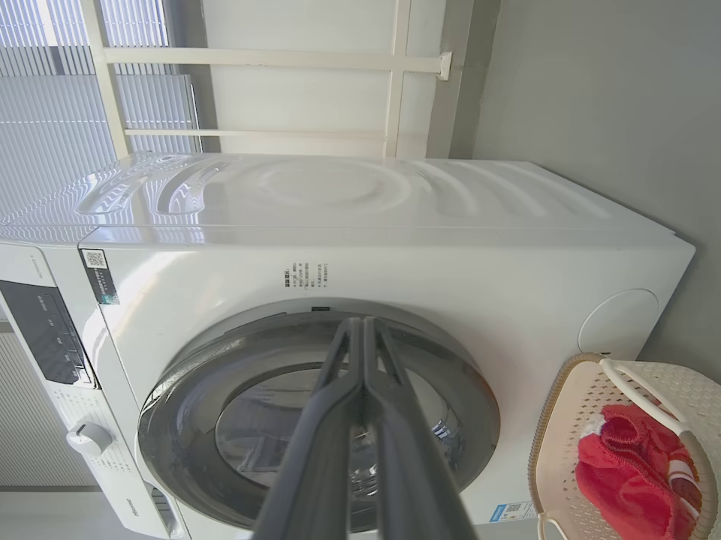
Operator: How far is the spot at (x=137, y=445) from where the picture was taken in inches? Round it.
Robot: 17 inches
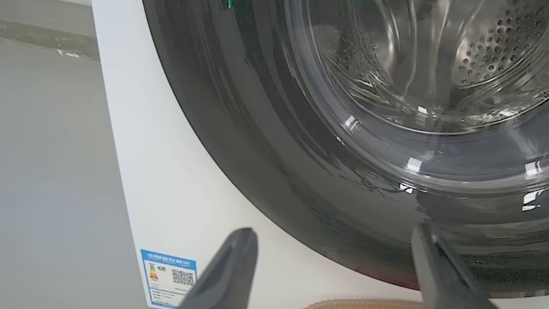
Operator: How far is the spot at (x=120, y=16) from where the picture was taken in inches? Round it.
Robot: 12 inches
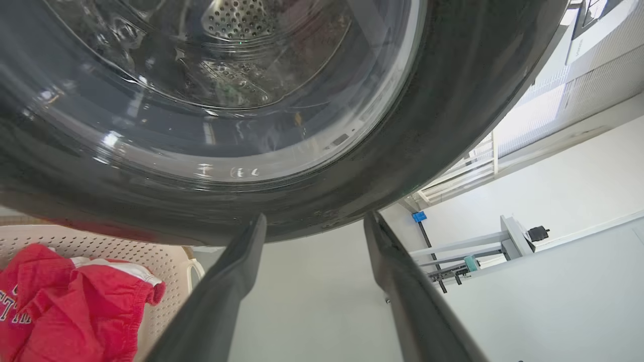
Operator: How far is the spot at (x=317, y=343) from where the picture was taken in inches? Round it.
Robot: 28 inches
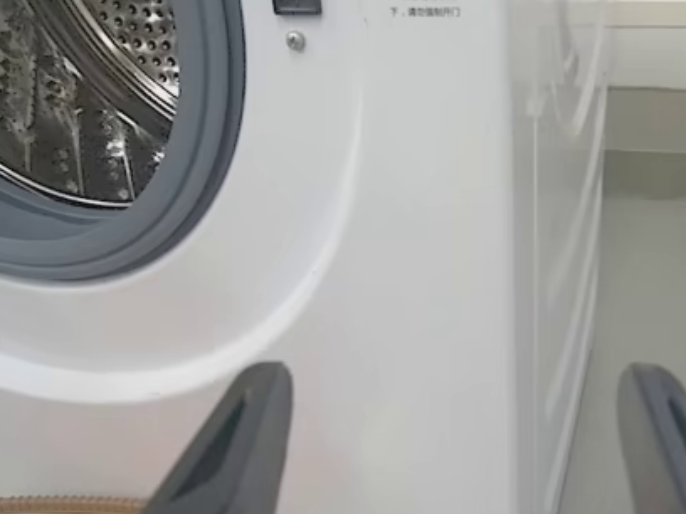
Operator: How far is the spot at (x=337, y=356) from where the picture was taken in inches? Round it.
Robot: 16 inches
